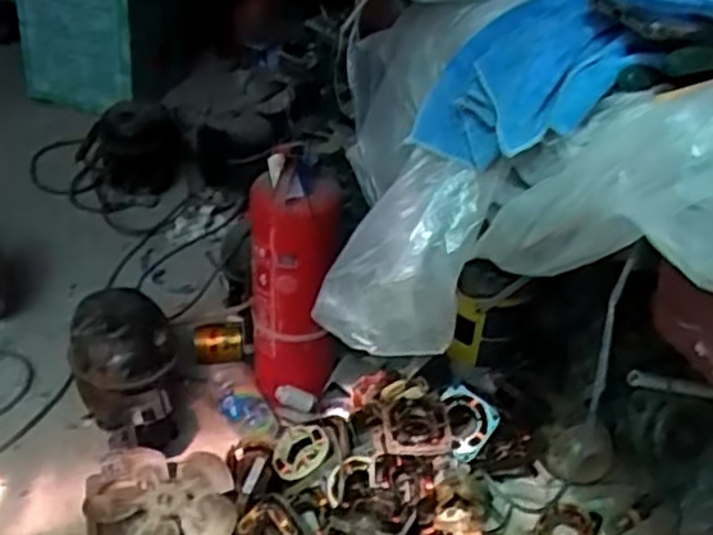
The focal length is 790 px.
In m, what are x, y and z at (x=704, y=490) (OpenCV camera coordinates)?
(0.473, 0.303, 1.070)

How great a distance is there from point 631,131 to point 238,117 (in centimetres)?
120.7

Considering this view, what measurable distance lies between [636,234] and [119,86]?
5.595ft

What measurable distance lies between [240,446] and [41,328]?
0.43 m

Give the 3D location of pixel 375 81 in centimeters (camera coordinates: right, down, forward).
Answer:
(2.1, -20.4, 86.2)

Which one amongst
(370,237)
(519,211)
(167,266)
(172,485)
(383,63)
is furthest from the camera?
(167,266)

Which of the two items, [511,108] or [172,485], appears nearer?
[511,108]

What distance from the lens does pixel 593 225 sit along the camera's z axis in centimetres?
55.3

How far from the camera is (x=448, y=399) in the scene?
1058mm

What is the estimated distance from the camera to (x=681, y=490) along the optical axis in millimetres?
1098

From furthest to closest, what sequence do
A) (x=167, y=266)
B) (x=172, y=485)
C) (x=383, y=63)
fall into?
(x=167, y=266) > (x=172, y=485) > (x=383, y=63)

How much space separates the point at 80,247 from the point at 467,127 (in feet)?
3.55

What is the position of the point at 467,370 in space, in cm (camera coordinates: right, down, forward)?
(17.9, 16.6, 126.7)

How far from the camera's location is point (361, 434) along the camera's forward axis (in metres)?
1.08

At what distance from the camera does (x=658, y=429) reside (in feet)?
3.64

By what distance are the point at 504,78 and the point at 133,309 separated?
674mm

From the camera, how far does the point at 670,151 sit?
0.48 metres

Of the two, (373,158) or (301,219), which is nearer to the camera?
(373,158)

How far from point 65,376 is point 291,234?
0.45 m

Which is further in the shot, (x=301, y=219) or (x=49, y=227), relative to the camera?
(x=49, y=227)

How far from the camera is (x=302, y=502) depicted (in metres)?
1.00

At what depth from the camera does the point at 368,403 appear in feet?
3.72

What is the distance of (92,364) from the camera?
1079 mm
